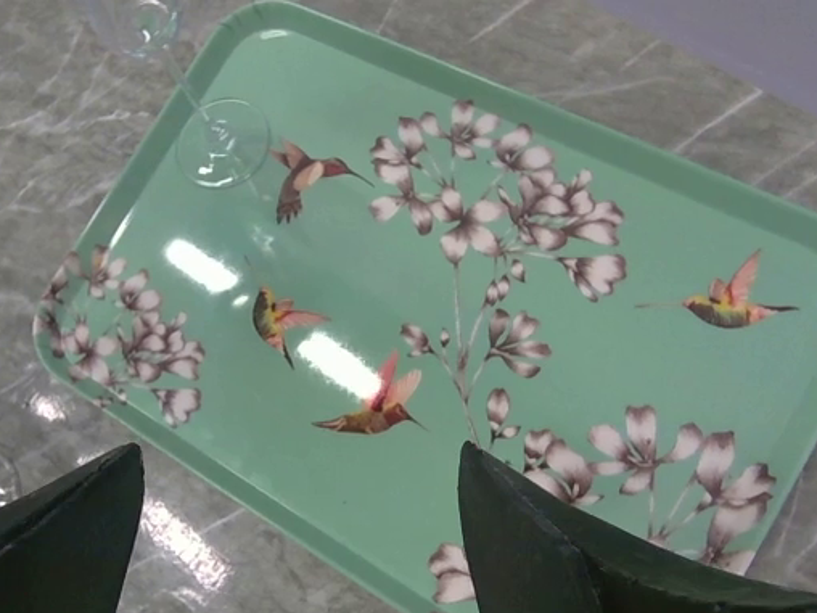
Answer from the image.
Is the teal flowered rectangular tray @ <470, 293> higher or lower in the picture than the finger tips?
higher
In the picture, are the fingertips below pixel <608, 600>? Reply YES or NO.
NO
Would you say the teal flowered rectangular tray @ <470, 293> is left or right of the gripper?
right
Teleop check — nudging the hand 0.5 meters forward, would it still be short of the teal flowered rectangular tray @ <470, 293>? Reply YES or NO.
NO
